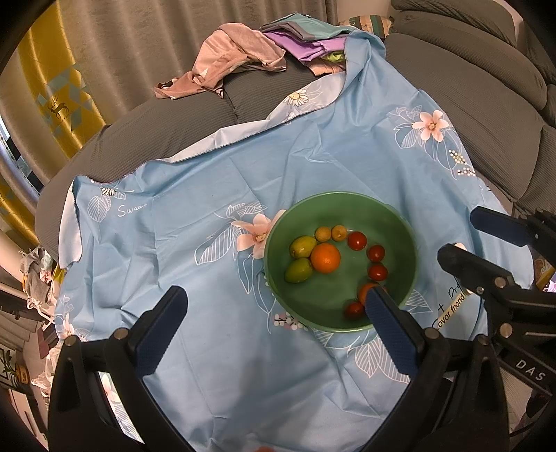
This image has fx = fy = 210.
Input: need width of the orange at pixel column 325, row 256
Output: About 0.046 m.
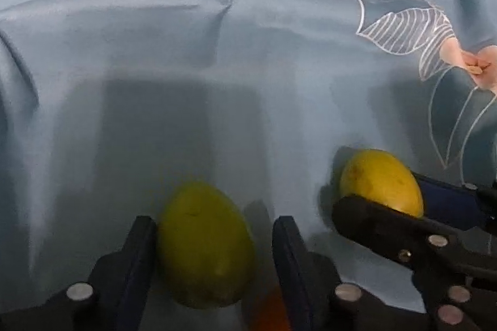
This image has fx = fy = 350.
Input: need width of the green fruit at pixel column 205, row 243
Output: About 0.030 m.
